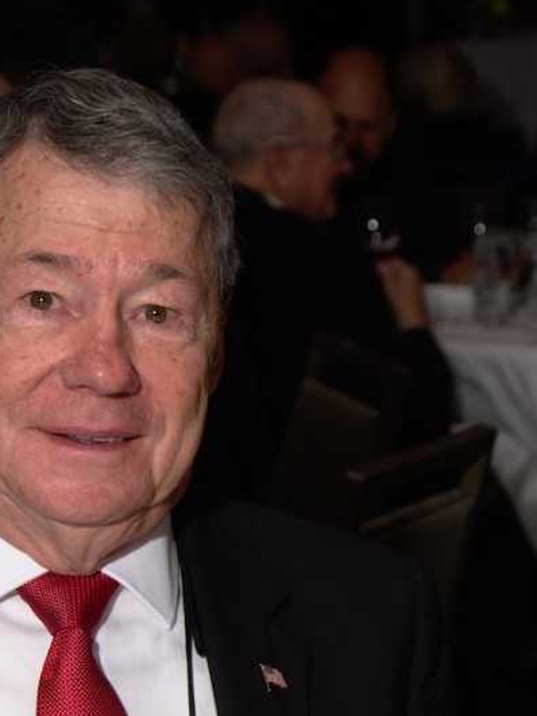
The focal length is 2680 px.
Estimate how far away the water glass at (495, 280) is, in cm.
503.1
